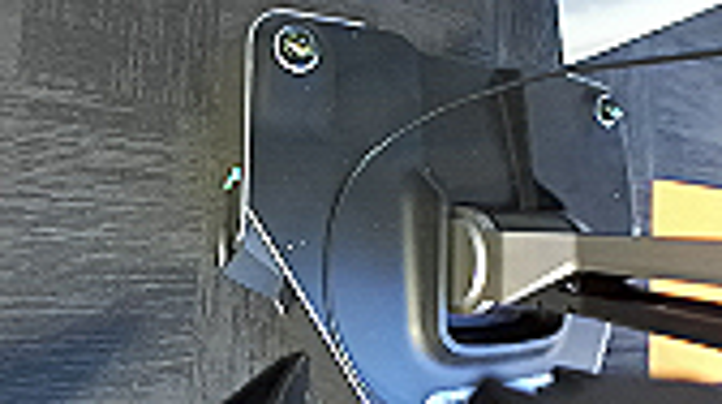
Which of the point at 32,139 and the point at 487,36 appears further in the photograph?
the point at 487,36

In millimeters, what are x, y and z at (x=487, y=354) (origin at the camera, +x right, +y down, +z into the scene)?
(163, 175, 474)

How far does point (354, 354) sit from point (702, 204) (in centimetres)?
141.8

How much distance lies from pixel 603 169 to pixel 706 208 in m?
0.961

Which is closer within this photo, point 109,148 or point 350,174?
point 350,174

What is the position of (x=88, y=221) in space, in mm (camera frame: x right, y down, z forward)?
(-420, 14, 602)

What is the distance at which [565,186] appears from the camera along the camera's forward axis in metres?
0.609

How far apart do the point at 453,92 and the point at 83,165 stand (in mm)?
590

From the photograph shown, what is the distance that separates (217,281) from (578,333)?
22.82 inches

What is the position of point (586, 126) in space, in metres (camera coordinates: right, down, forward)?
(0.390, -0.145, 0.649)

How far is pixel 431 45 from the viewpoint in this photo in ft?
2.818

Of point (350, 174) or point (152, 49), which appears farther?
point (152, 49)

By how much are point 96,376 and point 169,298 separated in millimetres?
151

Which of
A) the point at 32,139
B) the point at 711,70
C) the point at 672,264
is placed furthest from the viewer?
the point at 711,70

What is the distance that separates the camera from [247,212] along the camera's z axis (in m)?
0.411

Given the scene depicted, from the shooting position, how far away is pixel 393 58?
51.5 centimetres

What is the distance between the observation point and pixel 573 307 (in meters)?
0.351

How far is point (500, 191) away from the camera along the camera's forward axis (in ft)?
1.930

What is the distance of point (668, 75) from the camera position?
4.006 feet

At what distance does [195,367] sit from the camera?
0.650m

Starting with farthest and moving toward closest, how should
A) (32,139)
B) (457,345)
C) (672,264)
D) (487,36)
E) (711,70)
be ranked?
(711,70) → (487,36) → (32,139) → (457,345) → (672,264)

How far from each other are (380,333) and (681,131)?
52.71 inches

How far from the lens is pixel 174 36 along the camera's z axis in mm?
651
